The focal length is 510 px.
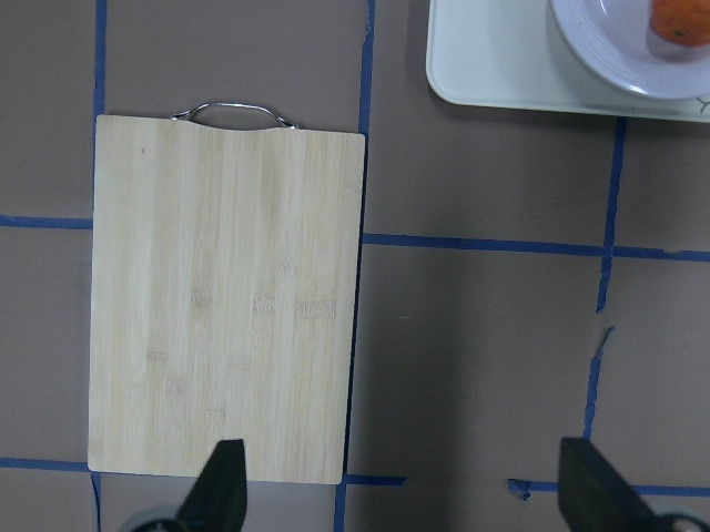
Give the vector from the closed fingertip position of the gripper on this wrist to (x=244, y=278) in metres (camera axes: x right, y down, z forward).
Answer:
(-0.117, -0.046, 0.306)

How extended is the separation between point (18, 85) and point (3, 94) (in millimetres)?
15

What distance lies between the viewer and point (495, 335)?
1.616ft

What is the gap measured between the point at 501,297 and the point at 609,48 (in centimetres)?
24.7

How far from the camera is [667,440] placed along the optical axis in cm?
50.8

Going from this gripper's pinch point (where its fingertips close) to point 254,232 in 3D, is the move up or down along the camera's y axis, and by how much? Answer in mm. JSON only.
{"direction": "up", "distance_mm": 88}

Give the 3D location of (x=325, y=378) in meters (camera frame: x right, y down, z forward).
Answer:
(-0.032, 0.106, 0.481)

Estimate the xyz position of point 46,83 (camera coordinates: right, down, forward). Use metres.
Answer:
(-0.281, -0.163, 0.458)

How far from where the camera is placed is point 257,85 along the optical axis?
0.464 m

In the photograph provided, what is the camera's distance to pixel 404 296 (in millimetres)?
487

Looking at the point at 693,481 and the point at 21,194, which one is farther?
the point at 693,481

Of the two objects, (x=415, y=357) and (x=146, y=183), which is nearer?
(x=146, y=183)

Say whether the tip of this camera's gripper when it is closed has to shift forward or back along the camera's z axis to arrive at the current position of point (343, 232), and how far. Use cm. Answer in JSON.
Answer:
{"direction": "forward", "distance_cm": 30.9}

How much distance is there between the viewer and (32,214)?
1.538 ft

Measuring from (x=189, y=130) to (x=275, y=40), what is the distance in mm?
112

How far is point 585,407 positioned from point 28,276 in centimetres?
54.4

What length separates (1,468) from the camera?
1.615ft

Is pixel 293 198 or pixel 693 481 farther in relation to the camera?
pixel 693 481

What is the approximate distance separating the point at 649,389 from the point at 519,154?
0.264 metres

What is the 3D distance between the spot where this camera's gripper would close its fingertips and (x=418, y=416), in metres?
0.353

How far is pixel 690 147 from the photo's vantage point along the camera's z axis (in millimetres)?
478

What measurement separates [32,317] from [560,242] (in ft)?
1.641

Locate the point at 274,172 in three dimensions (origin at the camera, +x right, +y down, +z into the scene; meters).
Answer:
(-0.076, -0.083, 0.457)

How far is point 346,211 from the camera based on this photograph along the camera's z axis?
468 mm

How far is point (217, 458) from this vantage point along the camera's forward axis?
5.25 inches
